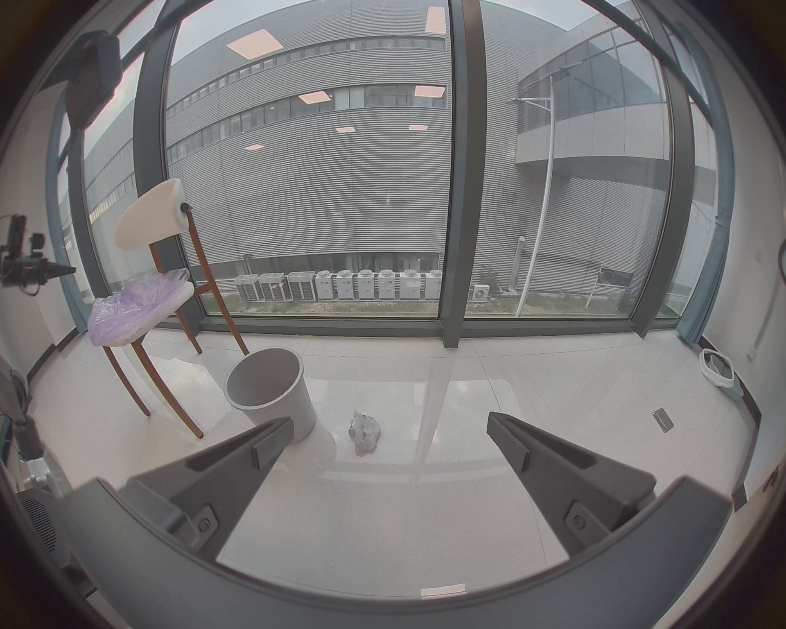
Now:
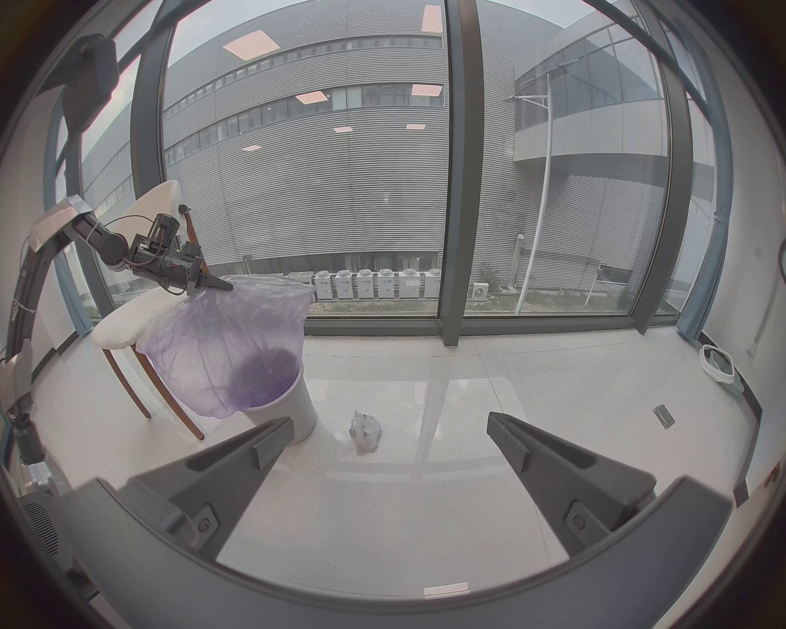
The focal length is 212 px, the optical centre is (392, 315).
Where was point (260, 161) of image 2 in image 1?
[263, 160]
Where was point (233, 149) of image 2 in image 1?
[236, 148]
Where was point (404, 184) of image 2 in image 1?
[406, 185]
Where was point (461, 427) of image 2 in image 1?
[461, 428]
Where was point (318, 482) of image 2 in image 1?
[317, 482]
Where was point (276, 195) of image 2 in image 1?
[278, 194]
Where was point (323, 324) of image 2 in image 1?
[323, 324]
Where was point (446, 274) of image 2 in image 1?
[446, 276]
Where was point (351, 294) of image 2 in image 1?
[351, 294]
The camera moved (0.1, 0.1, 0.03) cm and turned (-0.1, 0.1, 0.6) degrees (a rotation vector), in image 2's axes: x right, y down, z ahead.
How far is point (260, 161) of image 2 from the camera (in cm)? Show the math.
Match in image 1: (263, 160)
Lens distortion: too large to triangulate
Depth ≈ 67.6 cm
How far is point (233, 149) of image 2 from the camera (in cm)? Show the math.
Match in image 1: (236, 148)
Lens distortion: too large to triangulate
Depth ≈ 63.1 cm
